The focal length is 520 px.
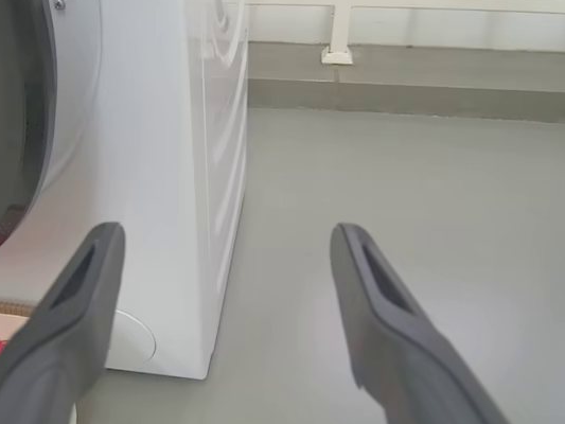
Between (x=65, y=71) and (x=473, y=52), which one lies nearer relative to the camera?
(x=65, y=71)

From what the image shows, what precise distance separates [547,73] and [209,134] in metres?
1.10

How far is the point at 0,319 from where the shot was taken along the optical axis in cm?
51.4

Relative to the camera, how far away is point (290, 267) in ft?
2.56

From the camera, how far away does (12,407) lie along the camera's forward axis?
60 mm

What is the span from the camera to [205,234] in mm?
488

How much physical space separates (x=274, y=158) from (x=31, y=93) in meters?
0.72

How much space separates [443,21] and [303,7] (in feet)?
1.15

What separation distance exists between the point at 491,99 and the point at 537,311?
0.62m

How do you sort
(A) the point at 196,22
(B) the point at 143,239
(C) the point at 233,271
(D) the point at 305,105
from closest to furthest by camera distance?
1. (A) the point at 196,22
2. (B) the point at 143,239
3. (C) the point at 233,271
4. (D) the point at 305,105

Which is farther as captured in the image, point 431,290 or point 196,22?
point 431,290

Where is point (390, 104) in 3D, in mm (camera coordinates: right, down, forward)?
(240, -246, 1212)

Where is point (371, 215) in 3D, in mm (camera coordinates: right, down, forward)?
(143, 5, 905)

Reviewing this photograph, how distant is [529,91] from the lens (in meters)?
1.21

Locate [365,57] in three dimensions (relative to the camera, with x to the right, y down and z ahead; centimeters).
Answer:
(19.7, -37.5, 127.4)

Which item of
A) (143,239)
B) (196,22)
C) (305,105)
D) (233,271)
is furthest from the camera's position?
(305,105)

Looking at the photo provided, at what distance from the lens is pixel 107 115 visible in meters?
0.39

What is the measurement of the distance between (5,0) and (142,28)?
0.305 feet

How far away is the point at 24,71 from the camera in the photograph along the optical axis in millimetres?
310

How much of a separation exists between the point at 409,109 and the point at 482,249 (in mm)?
469

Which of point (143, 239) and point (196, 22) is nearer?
point (196, 22)

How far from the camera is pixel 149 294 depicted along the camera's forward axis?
20.03 inches

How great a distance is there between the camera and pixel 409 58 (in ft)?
4.25
